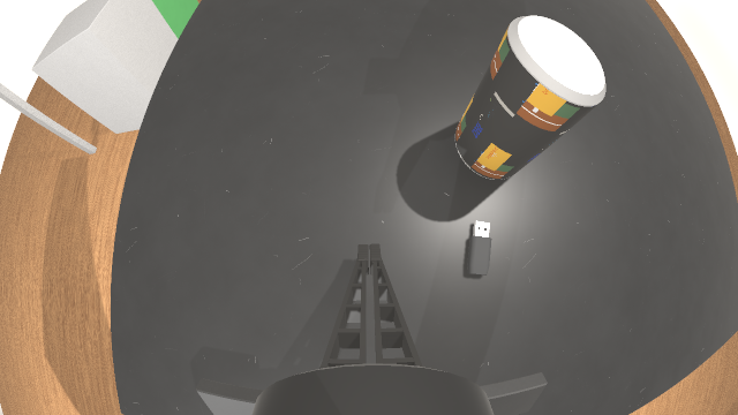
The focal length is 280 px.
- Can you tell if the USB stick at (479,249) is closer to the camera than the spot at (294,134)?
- Yes.
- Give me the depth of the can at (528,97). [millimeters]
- 121 millimeters.
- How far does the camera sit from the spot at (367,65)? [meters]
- 0.25 meters.
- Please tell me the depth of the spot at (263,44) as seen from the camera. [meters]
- 0.26 meters.
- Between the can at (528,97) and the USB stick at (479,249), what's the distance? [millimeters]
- 116 millimeters.
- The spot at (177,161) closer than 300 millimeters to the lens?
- Yes.
